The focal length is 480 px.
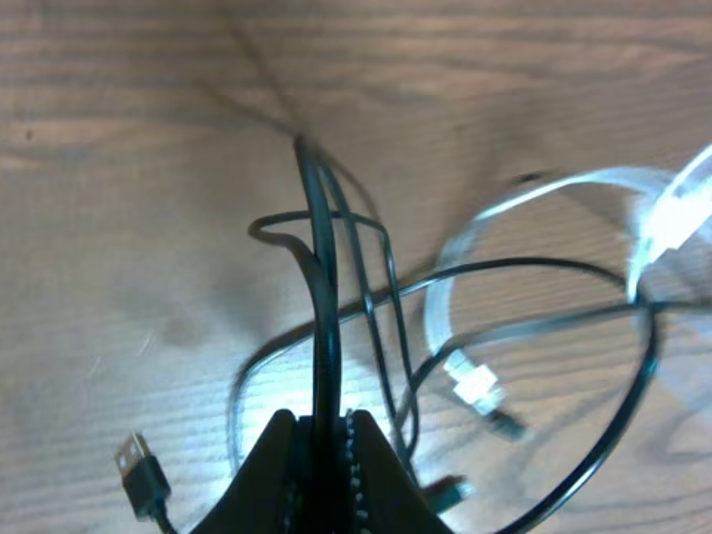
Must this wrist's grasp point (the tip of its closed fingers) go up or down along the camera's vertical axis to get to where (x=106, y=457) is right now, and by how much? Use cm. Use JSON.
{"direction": "down", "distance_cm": 6.3}

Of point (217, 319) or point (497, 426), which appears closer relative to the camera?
point (217, 319)

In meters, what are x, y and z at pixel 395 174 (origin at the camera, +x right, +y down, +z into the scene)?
(0.020, -0.049, 0.259)

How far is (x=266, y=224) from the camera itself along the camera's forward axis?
24.6cm

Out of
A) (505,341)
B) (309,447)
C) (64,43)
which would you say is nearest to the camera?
(309,447)

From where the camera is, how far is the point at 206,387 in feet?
0.799

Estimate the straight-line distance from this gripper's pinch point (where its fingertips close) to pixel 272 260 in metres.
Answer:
0.161

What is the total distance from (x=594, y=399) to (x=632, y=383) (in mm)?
27

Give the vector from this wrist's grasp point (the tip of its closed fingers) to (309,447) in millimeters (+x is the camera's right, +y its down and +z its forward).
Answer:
(-1, -3, -14)

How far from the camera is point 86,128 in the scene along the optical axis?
225mm

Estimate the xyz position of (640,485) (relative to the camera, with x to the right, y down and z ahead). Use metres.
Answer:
(0.172, 0.133, 0.302)

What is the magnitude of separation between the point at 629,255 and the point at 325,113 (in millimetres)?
195

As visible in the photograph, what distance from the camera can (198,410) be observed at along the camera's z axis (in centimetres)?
24.3

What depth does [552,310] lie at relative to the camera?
0.283 metres

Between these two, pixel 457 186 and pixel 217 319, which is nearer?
pixel 217 319

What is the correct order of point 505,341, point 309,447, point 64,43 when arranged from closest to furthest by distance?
point 309,447 → point 64,43 → point 505,341

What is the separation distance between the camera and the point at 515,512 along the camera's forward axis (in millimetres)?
285

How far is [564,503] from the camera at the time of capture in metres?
0.291

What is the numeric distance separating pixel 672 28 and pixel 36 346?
389 mm

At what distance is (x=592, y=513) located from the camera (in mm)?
296

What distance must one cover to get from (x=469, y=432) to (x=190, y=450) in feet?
0.502

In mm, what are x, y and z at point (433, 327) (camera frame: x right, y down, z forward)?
(42, 33, 268)

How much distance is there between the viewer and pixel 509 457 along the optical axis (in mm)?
282

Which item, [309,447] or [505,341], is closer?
[309,447]

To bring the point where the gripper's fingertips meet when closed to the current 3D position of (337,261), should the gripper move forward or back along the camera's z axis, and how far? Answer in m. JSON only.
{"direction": "forward", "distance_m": 0.160}

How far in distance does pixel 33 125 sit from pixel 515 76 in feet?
0.821

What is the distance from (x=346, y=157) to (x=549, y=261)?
13.0cm
